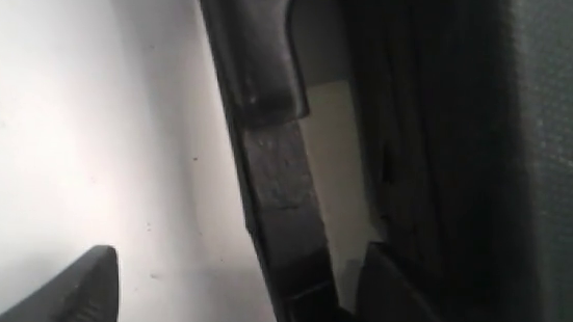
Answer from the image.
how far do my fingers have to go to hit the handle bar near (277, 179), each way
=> Should be 0.3 inches right, 1.1 inches up and 0.2 inches forward.
